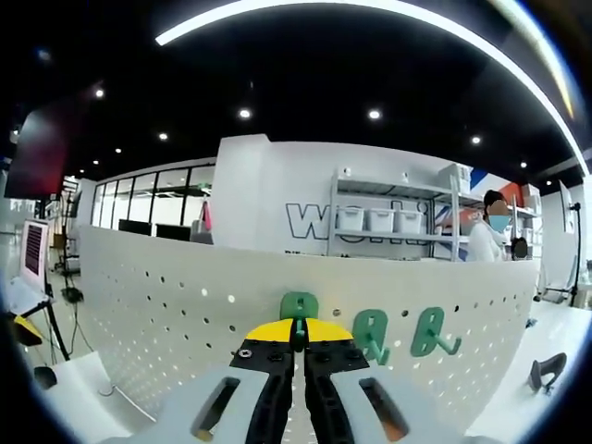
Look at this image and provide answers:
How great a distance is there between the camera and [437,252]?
7.334 ft

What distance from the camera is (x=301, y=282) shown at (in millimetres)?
129

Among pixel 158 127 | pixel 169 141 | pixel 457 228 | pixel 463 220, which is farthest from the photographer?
pixel 169 141

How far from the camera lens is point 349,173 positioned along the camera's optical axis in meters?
1.988

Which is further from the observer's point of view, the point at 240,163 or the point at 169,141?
the point at 169,141

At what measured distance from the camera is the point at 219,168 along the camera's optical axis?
2545 millimetres

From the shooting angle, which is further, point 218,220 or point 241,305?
point 218,220

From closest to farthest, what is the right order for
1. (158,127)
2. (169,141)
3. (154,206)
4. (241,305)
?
(241,305)
(158,127)
(169,141)
(154,206)

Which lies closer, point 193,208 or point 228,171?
point 228,171

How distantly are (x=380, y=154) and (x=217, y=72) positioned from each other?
8.416 feet

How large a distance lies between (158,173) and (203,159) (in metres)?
1.260

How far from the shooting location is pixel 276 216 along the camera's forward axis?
261.8cm

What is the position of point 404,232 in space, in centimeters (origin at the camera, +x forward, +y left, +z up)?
(187.2, -112.6, -3.9)

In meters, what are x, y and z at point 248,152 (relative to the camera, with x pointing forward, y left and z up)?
(2.536, 0.711, 1.079)

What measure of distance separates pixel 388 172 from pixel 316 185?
1.065 meters

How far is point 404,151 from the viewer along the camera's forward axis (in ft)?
8.360

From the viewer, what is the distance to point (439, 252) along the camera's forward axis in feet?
7.313

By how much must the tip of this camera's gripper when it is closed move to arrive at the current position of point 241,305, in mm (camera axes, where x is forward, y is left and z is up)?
(6, 54, -2)

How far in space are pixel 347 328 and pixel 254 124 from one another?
3.196 m

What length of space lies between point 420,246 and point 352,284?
2.737 meters

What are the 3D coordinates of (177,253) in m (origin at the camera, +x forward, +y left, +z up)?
(0.144, 0.105, -0.021)

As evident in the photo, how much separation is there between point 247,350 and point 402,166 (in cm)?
306.3

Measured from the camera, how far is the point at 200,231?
7.677ft

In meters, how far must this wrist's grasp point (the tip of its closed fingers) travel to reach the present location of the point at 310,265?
0.032

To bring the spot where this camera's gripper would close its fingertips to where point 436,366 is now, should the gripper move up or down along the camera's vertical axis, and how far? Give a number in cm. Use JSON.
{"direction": "down", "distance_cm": 6.8}

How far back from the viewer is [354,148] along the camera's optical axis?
261.2cm

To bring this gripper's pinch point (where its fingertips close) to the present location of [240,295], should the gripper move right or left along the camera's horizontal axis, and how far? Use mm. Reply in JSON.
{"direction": "left", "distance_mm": 54}
